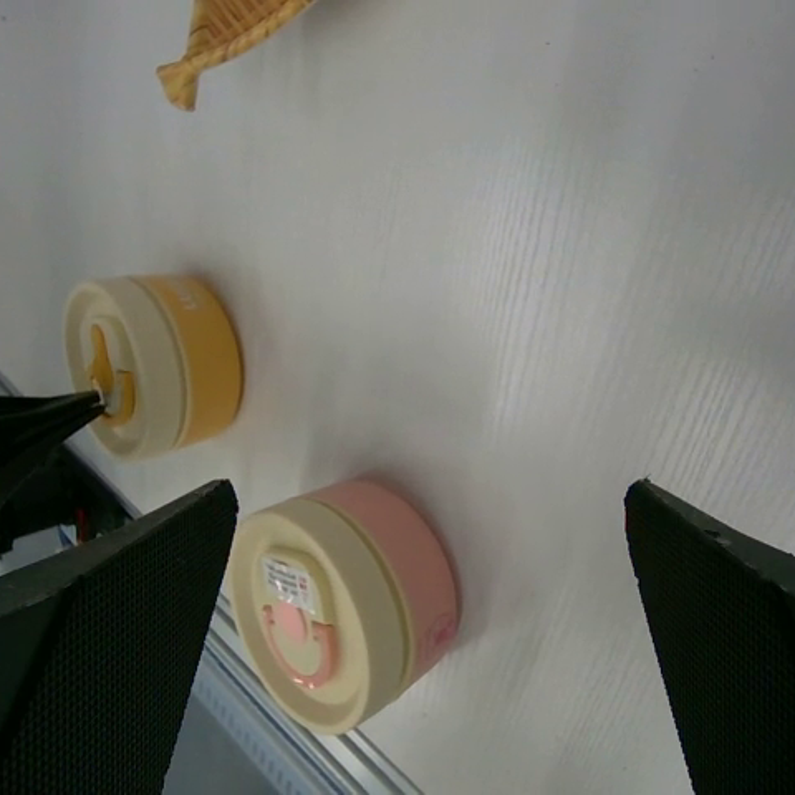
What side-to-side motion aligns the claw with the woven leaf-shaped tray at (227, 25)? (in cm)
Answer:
left by 10
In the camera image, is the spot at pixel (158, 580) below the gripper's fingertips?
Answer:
yes
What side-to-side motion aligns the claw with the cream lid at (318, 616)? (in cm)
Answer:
left by 5
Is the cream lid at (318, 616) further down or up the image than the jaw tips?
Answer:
down
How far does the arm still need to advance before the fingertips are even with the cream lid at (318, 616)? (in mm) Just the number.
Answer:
39
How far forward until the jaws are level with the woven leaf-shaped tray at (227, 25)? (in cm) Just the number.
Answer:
25
